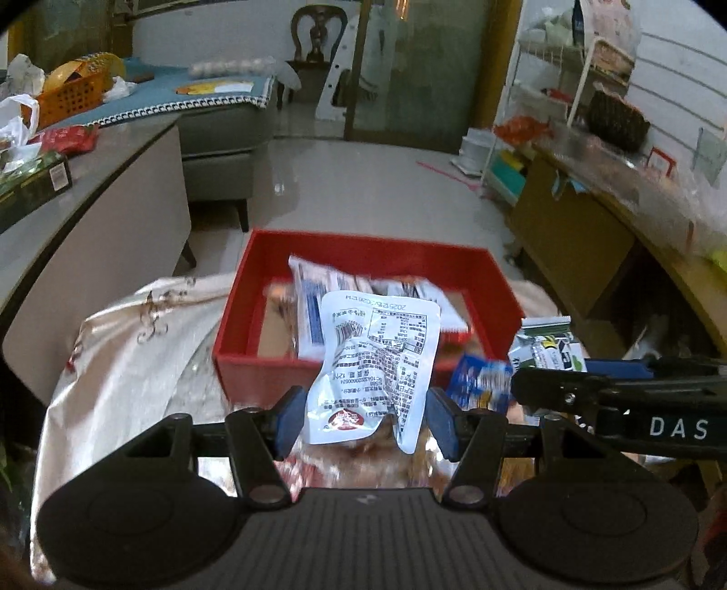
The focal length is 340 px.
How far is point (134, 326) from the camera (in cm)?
29.8
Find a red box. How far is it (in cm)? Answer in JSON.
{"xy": [251, 380], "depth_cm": 23.8}
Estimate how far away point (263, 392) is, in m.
0.25
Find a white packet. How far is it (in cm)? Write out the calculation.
Position in the image: (375, 373)
Edge pixels: (323, 365), (429, 380)
Size in pixels = sqrt((429 - 323)**2 + (380 - 365)**2) = 107 px
Actual size ~ 4.9 cm
Distance = focal length * actual size / size in pixels = 340 * 4.9 / 107 = 15.6 cm
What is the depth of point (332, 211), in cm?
104.2
